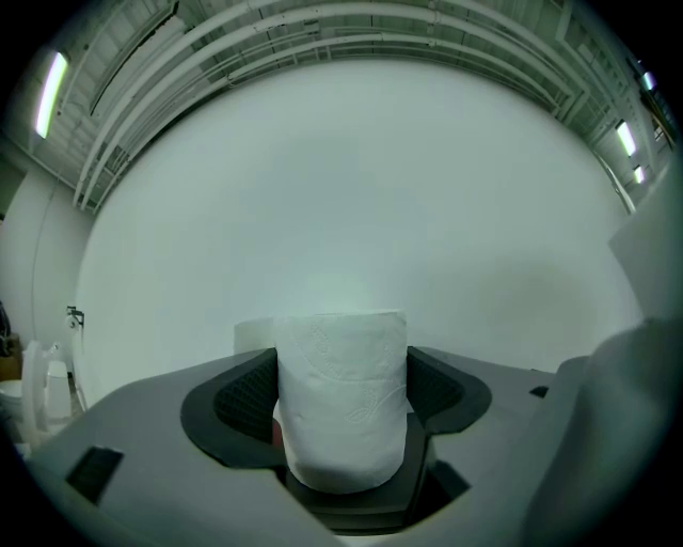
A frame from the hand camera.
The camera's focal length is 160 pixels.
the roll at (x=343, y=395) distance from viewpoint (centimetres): 6.7
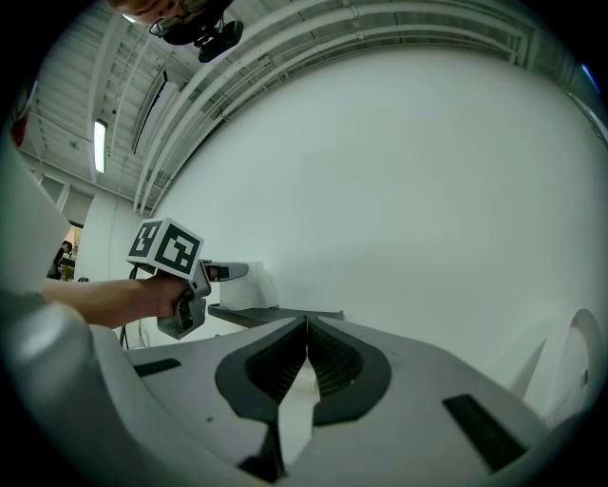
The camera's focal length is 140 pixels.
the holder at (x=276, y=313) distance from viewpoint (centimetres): 26.1
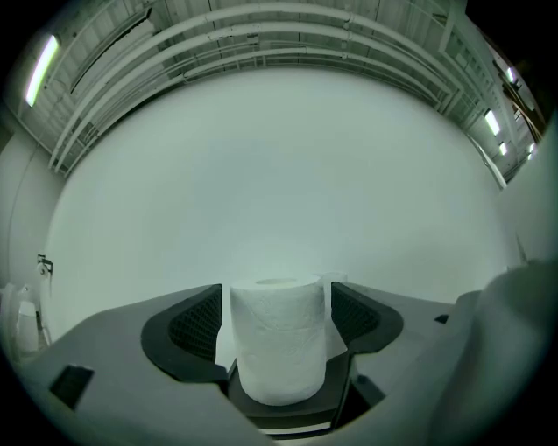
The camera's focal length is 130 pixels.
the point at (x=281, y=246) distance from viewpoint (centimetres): 19.8
